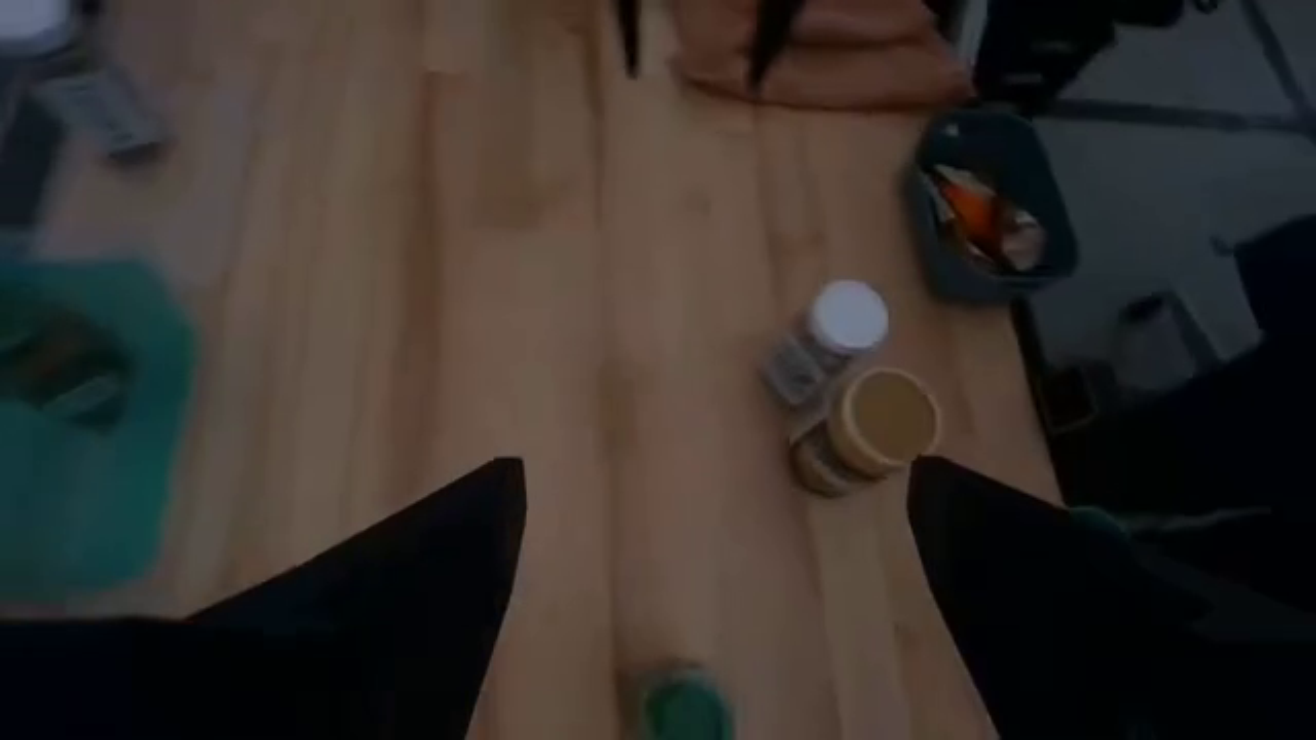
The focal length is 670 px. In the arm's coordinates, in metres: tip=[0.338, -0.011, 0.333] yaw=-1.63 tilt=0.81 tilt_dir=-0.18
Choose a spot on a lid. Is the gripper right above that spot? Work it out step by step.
Lid: pixel (848, 315)
Where the gripper would land: (611, 642)
Gap right in the image ≈ 0.128 m
Gap up in the image ≈ 0.174 m
Image right, in the arm's axes = (cos(yaw), sin(yaw)) = (cos(-1.63), sin(-1.63)) = (-0.059, -0.998)
Image up, in the arm's axes = (-sin(yaw), cos(yaw)) = (0.998, -0.059)
Move = gap right × image right + gap up × image up = 0.128 × (-0.059, -0.998) + 0.174 × (0.998, -0.059) = (0.166, -0.138) m
Target = tip + move = (0.338, -0.011) + (0.166, -0.138) = (0.504, -0.149) m
Length of the move = √(0.166² + (-0.138)²) = 0.216 m
Lined up (within 0.02 m)? 0.216 ≥ 0.02, so no
